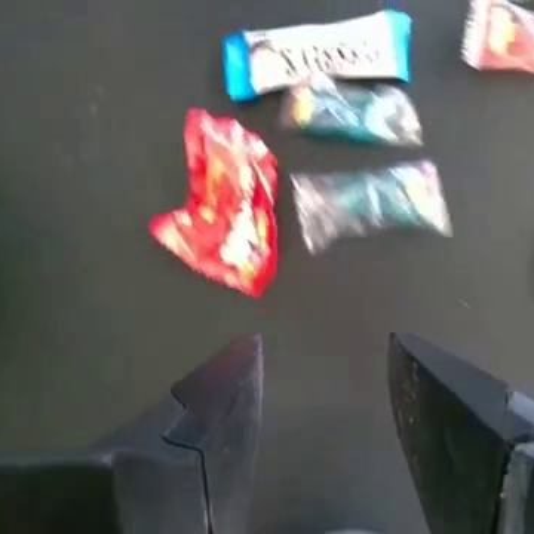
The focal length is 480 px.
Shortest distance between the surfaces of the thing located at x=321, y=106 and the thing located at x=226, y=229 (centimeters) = 1.6
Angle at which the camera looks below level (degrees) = 84
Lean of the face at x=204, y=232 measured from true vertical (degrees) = 85
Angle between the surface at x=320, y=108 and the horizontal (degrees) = 10
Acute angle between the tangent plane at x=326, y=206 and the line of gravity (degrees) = 78
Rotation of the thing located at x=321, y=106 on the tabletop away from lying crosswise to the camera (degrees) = 8
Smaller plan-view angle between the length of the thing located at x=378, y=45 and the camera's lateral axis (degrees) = 6
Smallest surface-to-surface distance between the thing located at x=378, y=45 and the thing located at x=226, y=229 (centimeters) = 1.3
